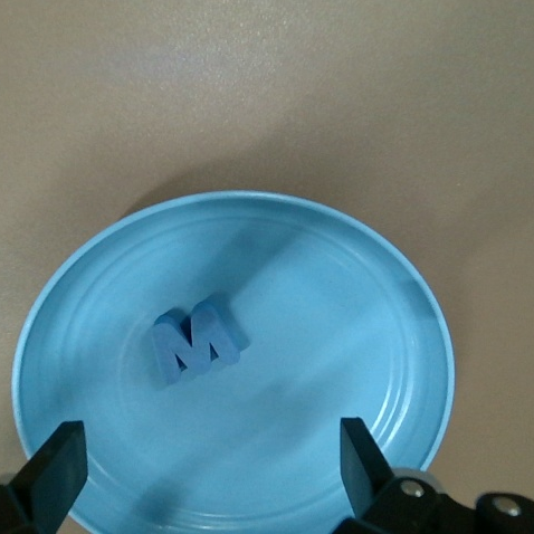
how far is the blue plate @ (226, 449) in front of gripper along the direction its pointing 57 millimeters
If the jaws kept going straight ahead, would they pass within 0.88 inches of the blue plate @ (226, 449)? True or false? false
